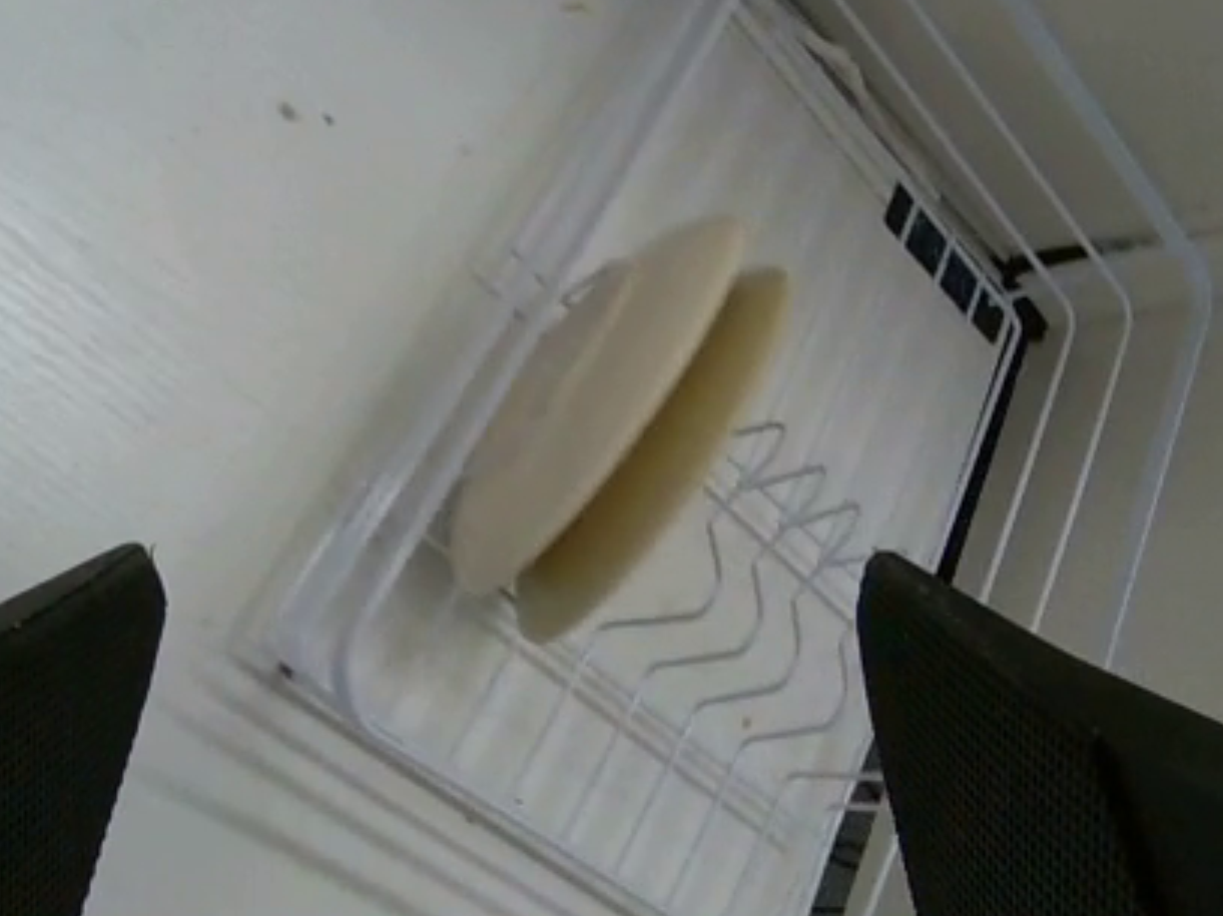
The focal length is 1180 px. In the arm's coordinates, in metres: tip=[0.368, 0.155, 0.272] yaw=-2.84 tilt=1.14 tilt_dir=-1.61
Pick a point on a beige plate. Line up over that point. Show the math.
Beige plate: at (608, 539)
Spot straight below the gripper: (46, 591)
Offset right in the image ≈ 0.127 m
Offset up in the image ≈ 0.016 m
Image right, in the arm's axes = (cos(yaw), sin(yaw)) = (cos(-2.84), sin(-2.84)) = (-0.955, -0.297)
Image up, in the arm's axes = (-sin(yaw), cos(yaw)) = (0.297, -0.955)
Move = offset right × image right + offset up × image up = 0.127 × (-0.955, -0.297) + 0.016 × (0.297, -0.955) = (-0.117, -0.053) m
Goal = tip + move = (0.368, 0.155) + (-0.117, -0.053) = (0.251, 0.102) m
Length of the move = √((-0.117)² + (-0.053)²) = 0.128 m
Already lined up (within 0.02 m)? 0.128 ≥ 0.02, so no
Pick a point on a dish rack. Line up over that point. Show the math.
Dish rack: at (674, 755)
Spot straight below the gripper: (46, 591)
Offset right in the image ≈ 0.255 m
Offset up in the image ≈ -0.066 m
Image right, in the arm's axes = (cos(yaw), sin(yaw)) = (cos(-2.84), sin(-2.84)) = (-0.955, -0.297)
Image up, in the arm's axes = (-sin(yaw), cos(yaw)) = (0.297, -0.955)
Move = offset right × image right + offset up × image up = 0.255 × (-0.955, -0.297) + (-0.066) × (0.297, -0.955) = (-0.263, -0.013) m
Goal = tip + move = (0.368, 0.155) + (-0.263, -0.013) = (0.105, 0.142) m
Length of the move = √((-0.263)² + (-0.013)²) = 0.263 m
Already lined up (within 0.02 m)? 0.263 ≥ 0.02, so no
